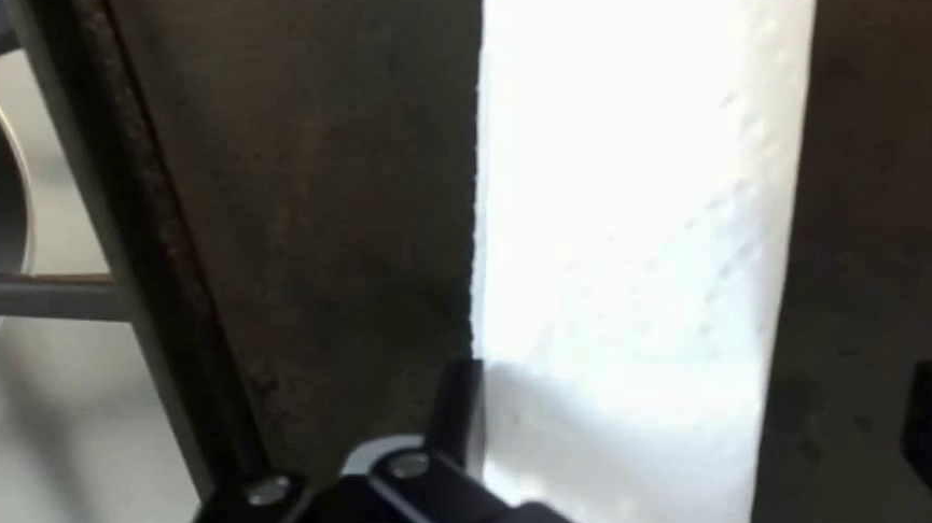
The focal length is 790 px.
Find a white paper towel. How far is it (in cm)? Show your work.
Position in the image: (645, 52)
Edges: (478, 232), (785, 244)
Apparent size = √((785 - 478)² + (244 - 232)²) = 307 px
Actual size ≈ 6.2 cm
Distance = focal length · actual size / apparent size = 790 · 6.2 / 307 = 16.0 cm
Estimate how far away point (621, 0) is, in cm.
14.6
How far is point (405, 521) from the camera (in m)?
0.105
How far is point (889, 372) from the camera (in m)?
0.200
